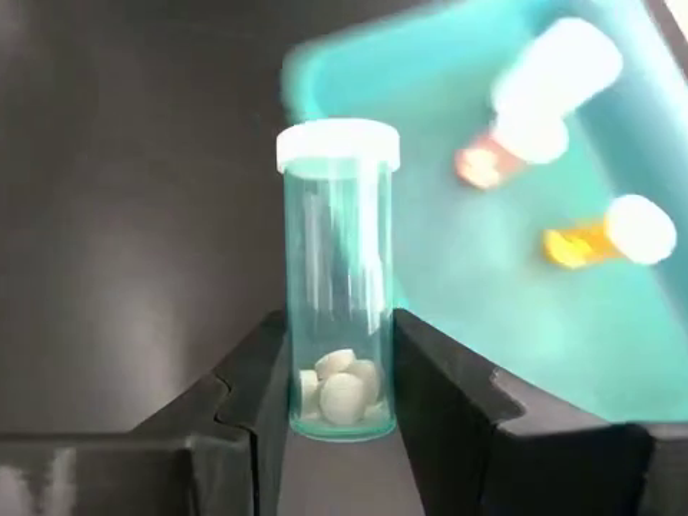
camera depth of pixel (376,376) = 9.3 centimeters
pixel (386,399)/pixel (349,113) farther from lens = Pixel (349,113)
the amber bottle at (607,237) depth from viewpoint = 25.1 centimeters
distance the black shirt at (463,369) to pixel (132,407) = Not in this picture
